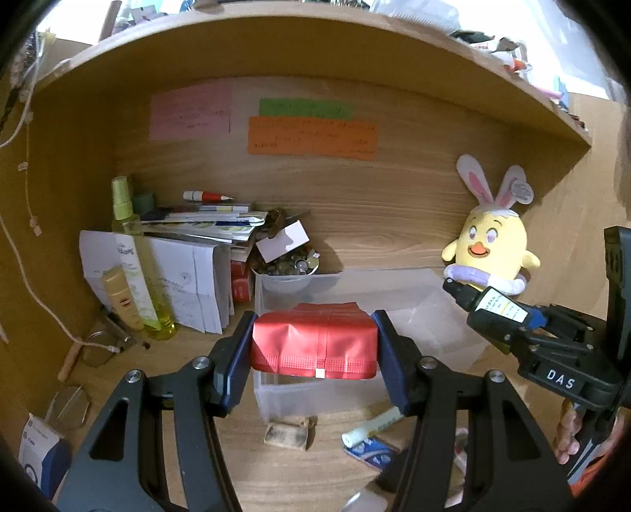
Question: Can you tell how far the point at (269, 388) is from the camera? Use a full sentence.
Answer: The point at (269, 388) lies at roughly 6.5 in from the camera.

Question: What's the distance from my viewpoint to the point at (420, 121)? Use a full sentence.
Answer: The point at (420, 121) has a depth from the camera of 13.6 in.

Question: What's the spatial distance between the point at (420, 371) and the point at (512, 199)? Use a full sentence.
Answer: The segment joining the point at (420, 371) and the point at (512, 199) has a length of 18.1 in.

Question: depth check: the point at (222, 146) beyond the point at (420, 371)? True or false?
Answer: true

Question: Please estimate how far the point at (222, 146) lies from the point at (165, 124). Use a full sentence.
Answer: The point at (165, 124) lies at a distance from the point at (222, 146) of about 4.5 in.

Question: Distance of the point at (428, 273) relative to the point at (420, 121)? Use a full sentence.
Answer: Taking depth into account, the point at (420, 121) and the point at (428, 273) are 10.2 in apart.

